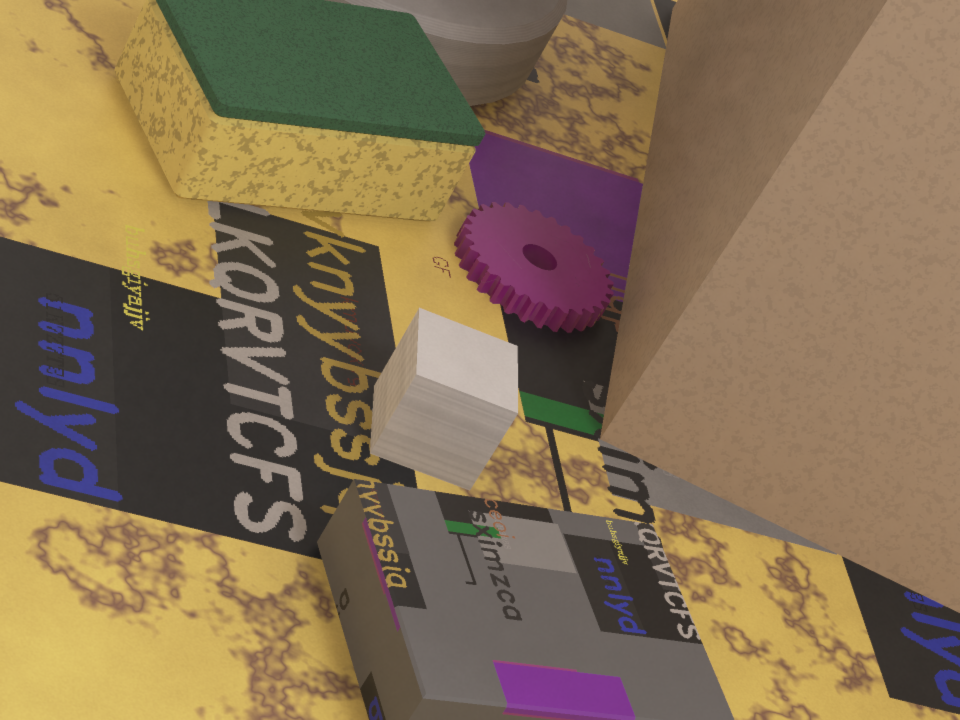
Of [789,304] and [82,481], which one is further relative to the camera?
[789,304]

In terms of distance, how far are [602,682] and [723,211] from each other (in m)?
0.171

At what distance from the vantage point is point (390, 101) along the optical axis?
78.2cm

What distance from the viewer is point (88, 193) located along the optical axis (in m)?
0.742

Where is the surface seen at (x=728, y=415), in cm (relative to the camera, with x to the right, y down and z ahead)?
(7.4, 1.6, 75.5)

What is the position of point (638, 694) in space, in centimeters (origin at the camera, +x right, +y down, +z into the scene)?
(4.0, 8.5, 64.3)

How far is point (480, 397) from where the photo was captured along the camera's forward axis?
69.9 cm

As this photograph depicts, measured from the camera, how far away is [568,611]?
25.79 inches

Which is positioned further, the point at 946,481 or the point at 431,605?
the point at 946,481

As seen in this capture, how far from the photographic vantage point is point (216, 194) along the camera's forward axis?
2.506 feet

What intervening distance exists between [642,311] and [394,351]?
102 millimetres

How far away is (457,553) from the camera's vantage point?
65.2cm

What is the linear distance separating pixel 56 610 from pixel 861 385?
10.11 inches

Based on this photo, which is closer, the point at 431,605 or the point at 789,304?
the point at 431,605

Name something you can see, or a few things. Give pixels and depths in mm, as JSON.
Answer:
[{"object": "sponge", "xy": [298, 106], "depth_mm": 755}]

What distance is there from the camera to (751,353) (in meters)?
0.742

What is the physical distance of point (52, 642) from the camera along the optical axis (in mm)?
601

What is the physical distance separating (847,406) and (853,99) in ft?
0.332
